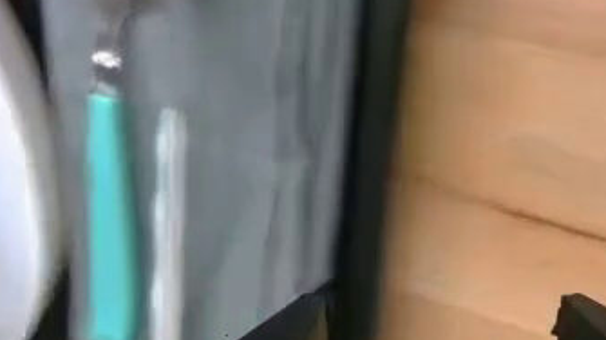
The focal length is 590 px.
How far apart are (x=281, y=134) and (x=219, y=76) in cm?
2.9

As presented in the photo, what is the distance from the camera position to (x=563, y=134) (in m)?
0.160

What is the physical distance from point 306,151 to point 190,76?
4.9 cm

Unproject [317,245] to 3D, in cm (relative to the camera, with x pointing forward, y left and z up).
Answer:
(20.2, -0.5, -2.6)

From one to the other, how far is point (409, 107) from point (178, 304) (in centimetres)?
12.9

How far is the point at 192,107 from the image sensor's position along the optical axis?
21.2 centimetres

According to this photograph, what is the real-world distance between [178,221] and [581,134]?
5.84 inches

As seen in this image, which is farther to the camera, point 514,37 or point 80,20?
point 80,20

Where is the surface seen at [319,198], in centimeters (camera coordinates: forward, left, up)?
(19.6, -0.6, -0.9)

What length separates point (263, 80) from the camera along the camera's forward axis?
19.2cm

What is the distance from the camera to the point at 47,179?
0.248 m

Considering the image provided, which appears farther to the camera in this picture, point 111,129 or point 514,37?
point 111,129

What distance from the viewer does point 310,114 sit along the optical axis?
0.187 meters

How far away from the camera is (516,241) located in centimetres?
17.7

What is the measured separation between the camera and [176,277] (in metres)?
0.242

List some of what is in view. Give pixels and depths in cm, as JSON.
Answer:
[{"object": "napkin", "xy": [248, 118], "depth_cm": 19.9}, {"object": "utensil", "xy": [113, 219], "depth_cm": 24.4}]

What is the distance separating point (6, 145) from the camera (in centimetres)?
27.2

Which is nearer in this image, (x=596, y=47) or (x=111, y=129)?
(x=596, y=47)
